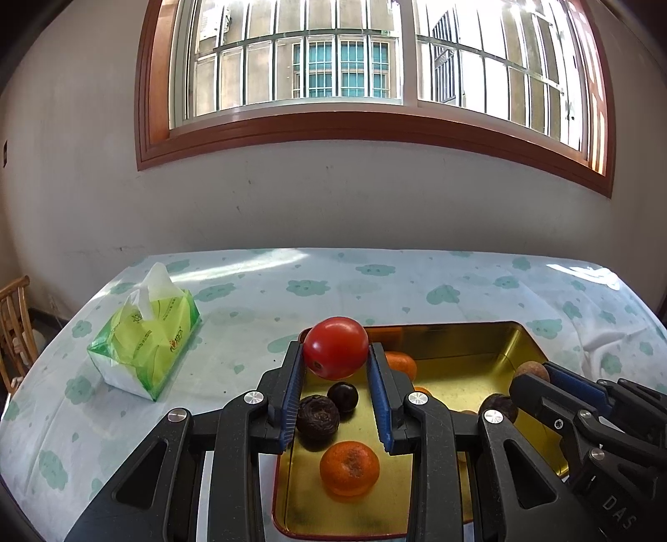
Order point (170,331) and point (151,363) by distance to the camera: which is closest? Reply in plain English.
Point (151,363) is closer.
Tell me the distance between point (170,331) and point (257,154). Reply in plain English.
I get 461 mm.
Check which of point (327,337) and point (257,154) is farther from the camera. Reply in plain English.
Point (257,154), by depth.
